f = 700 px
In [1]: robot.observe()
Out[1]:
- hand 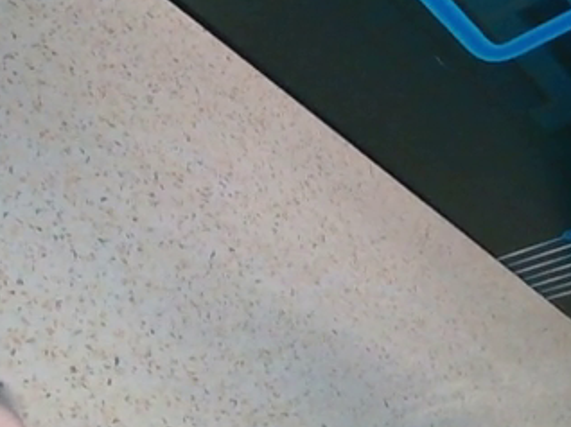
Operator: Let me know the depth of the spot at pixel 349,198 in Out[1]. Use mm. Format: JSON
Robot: {"value_mm": 605}
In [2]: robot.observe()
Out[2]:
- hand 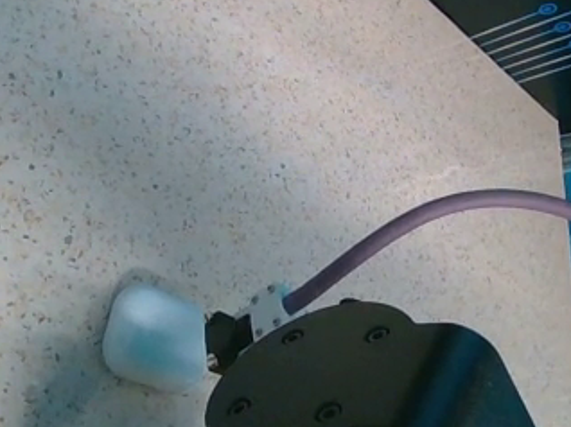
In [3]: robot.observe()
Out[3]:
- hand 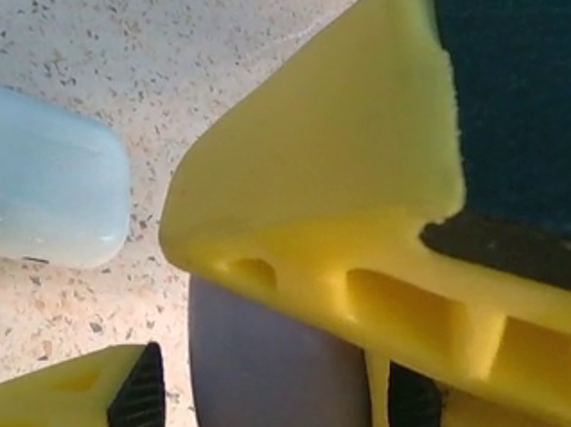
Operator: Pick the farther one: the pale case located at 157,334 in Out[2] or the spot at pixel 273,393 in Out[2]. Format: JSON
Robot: {"value": "pale case located at 157,334 in Out[2]"}
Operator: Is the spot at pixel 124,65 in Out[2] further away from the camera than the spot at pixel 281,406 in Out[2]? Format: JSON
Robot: {"value": true}
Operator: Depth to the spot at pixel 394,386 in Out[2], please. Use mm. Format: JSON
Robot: {"value_mm": 157}
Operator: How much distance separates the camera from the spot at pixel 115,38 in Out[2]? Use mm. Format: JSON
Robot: {"value_mm": 379}
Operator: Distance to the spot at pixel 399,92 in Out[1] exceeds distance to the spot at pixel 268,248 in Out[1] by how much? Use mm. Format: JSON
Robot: {"value_mm": 76}
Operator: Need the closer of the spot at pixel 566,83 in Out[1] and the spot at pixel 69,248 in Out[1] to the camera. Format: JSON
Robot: {"value": "spot at pixel 69,248 in Out[1]"}
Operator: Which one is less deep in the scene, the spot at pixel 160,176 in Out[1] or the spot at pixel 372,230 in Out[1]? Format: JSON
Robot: {"value": "spot at pixel 160,176 in Out[1]"}
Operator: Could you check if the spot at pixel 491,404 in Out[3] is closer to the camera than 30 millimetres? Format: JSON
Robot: {"value": false}
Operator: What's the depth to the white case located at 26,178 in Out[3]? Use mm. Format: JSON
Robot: {"value_mm": 175}
